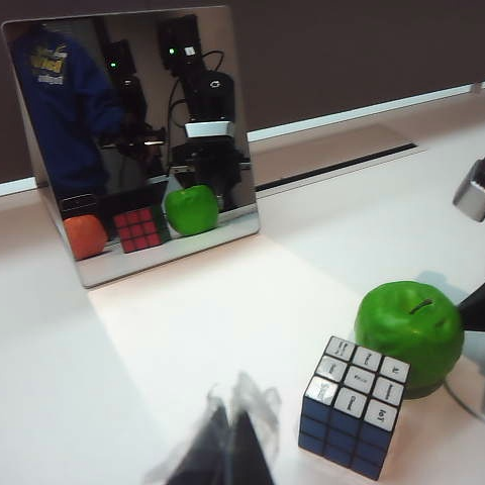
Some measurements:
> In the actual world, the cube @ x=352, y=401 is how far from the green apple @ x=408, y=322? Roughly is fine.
About 7 centimetres, straight-line.
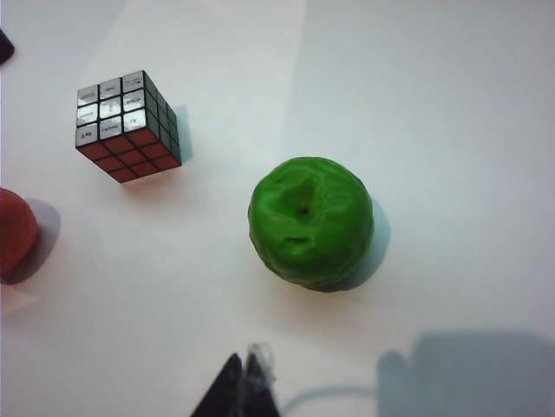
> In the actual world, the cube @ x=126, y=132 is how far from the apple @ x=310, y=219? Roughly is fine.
About 16 centimetres, straight-line.
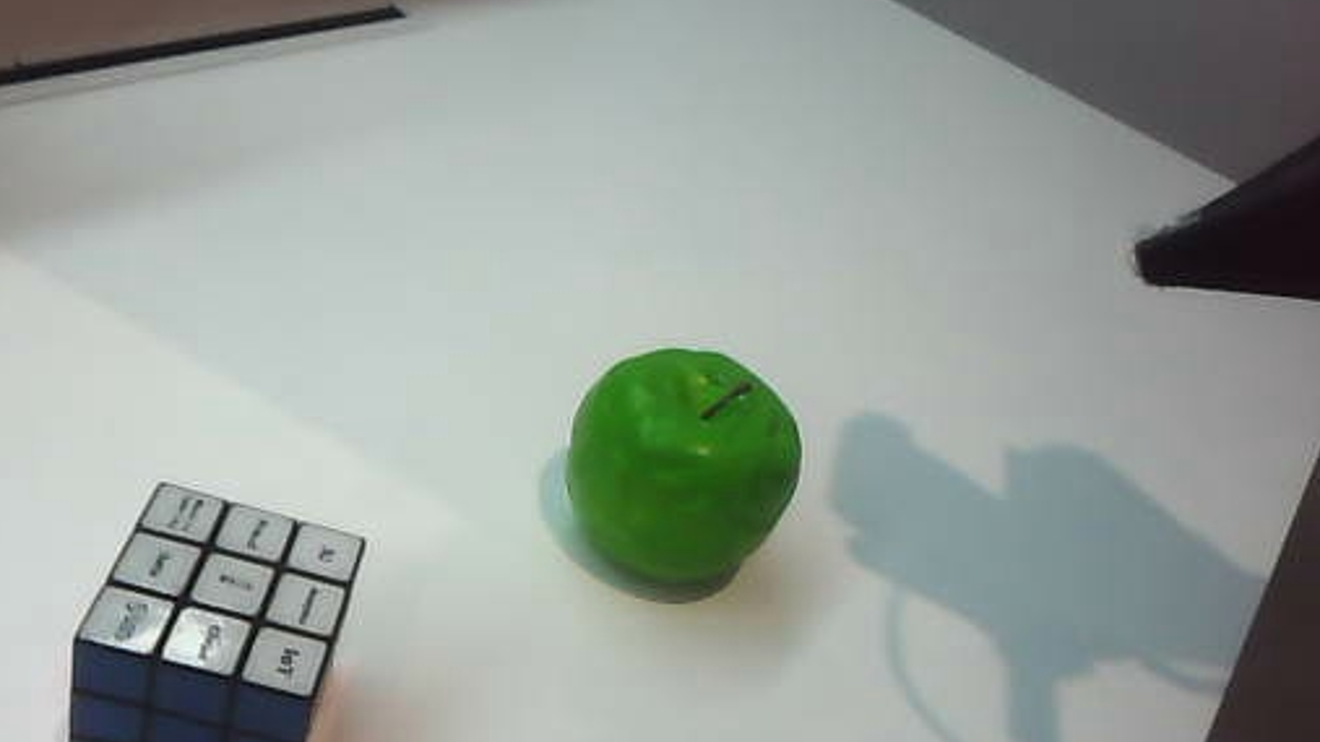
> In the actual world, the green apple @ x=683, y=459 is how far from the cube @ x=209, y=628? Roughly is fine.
About 16 centimetres, straight-line.
